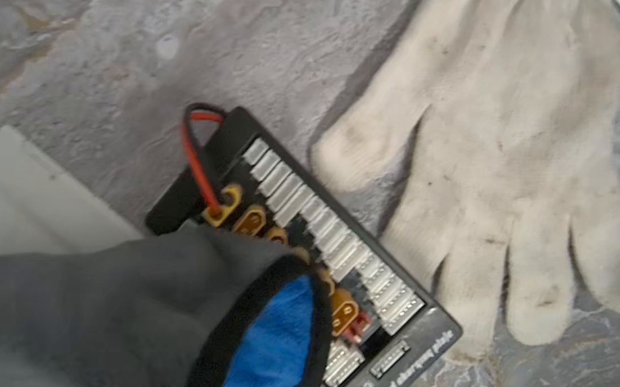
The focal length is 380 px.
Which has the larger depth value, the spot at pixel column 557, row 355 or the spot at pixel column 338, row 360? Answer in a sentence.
My answer is the spot at pixel column 557, row 355.
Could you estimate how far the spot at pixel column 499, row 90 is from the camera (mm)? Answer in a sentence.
The depth is 191 mm.
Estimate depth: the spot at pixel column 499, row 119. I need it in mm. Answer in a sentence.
Its depth is about 193 mm.
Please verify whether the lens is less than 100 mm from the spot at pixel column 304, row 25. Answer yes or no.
no
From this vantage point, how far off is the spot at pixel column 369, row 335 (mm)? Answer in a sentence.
I'd estimate 181 mm.
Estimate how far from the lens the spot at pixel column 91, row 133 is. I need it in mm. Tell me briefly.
Approximately 170 mm.
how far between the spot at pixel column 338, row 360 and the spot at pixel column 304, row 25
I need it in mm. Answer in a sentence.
That's roughly 148 mm.
